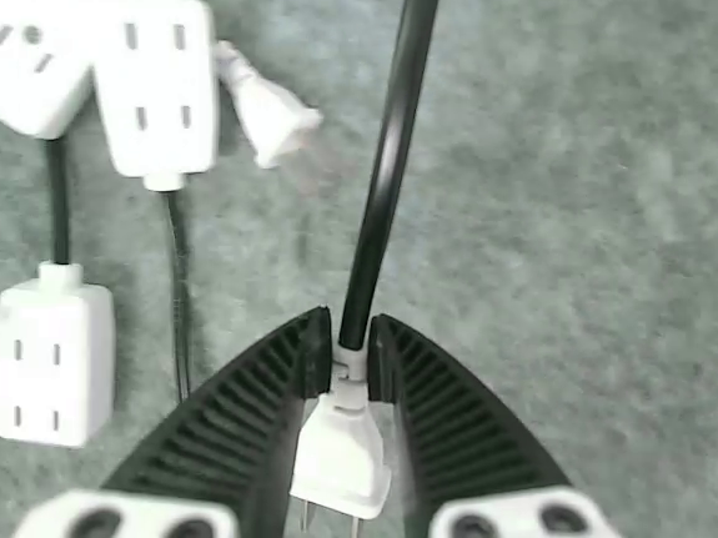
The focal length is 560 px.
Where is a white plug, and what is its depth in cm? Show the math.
Position in the image: (155, 64)
Edge pixels: (96, 90), (216, 90)
Apparent size = 216 - 96 = 120 px
Actual size ≈ 3.4 cm
Distance from the camera = focal length × actual size / apparent size = 560 × 3.4 / 120 = 15.9 cm
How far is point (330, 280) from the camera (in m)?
0.194
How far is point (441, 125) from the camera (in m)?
0.188
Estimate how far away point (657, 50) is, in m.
0.185
